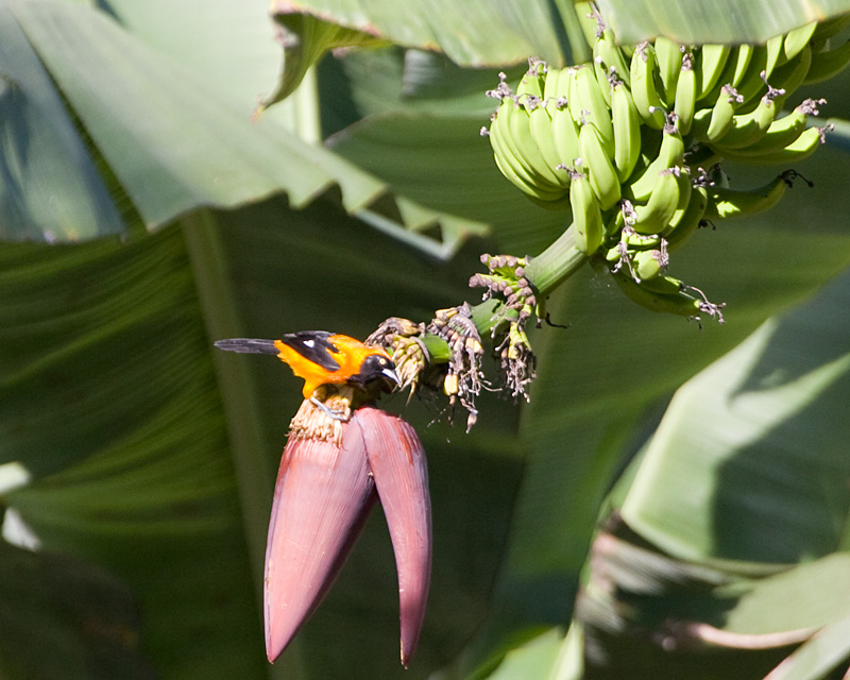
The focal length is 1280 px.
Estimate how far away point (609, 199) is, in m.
1.34
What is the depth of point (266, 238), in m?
1.72
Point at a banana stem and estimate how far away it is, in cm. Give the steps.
Position in the image: (555, 265)
Edges: (534, 289), (575, 239)
Span in the image = √((575 − 534)² + (289 − 239)²) = 65 px
Real span ≈ 6.6 cm
Distance from the camera = focal length × real span / span in the image = 1280 × 6.6 / 65 = 130.0 cm
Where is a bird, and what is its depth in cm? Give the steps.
Position in the image: (326, 360)
Edges: (214, 343), (398, 379)
Span in the image = √((398 − 214)² + (379 − 343)²) = 187 px
Real span ≈ 17.3 cm
Distance from the camera = focal length × real span / span in the image = 1280 × 17.3 / 187 = 118.4 cm
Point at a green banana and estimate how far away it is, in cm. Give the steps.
Position in the image: (781, 154)
Edges: (729, 159), (823, 140)
Span in the image = √((823 − 729)² + (159 − 140)²) = 96 px
Real span ≈ 10.9 cm
Distance from the camera = focal length × real span / span in the image = 1280 × 10.9 / 96 = 145.3 cm
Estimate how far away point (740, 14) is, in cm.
122.2
